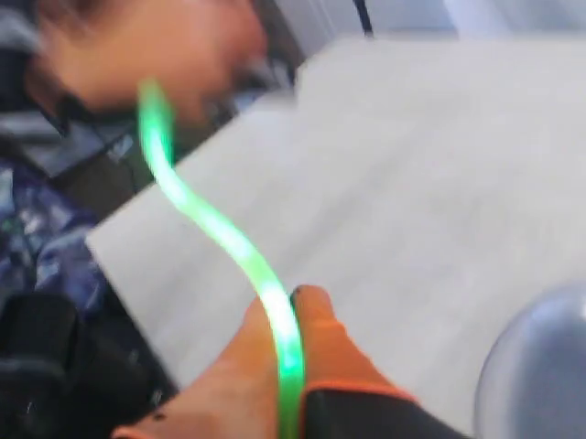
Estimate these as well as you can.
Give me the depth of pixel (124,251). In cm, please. 76.4 cm or so.
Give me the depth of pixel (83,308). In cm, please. 94.7 cm or so.
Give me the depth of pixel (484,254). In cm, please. 42.9 cm or so.
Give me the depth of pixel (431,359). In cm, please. 37.7 cm or so.
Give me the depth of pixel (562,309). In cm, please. 34.3 cm or so.
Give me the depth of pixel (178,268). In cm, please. 65.3 cm or so.
